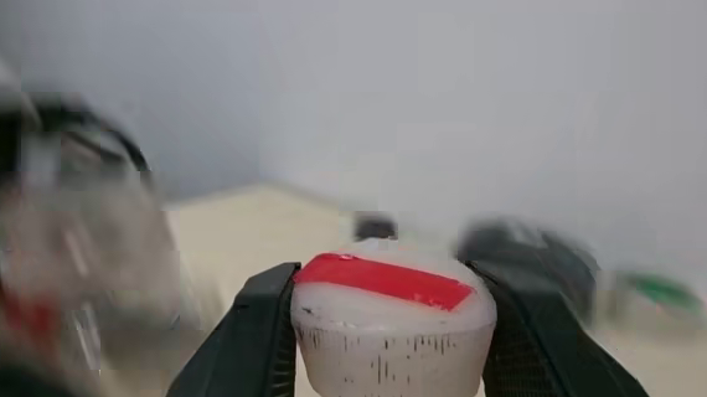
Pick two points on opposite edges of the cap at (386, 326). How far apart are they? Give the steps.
Real size ≈ 3.2 cm
Opposite edges: (292, 302), (486, 353)
Size in pixels = √((486 − 292)² + (353 − 302)²) = 201 px
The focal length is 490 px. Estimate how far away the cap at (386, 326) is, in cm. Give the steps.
Depth = focal length × real size / size in pixels = 490 × 3.2 / 201 = 7.8 cm
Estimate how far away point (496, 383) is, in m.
0.081
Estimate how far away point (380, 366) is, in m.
0.076
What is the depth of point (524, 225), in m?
0.629
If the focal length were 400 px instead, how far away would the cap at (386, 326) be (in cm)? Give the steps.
Depth = focal length × real size / size in pixels = 400 × 3.2 / 201 = 6.4 cm
